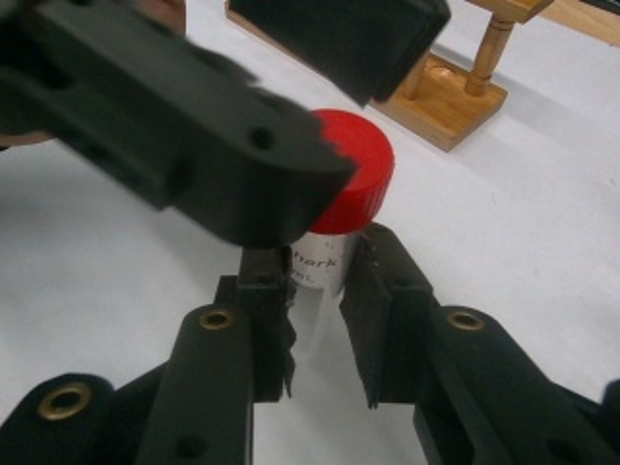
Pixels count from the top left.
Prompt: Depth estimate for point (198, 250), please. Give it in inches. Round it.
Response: 9 in

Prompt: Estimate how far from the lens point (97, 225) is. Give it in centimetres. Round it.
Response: 24 cm

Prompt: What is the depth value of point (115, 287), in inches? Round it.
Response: 9 in

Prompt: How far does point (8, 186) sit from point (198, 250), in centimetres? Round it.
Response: 14 cm

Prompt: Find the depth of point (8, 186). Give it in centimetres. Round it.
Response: 26 cm

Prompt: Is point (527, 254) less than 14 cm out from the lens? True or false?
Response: False

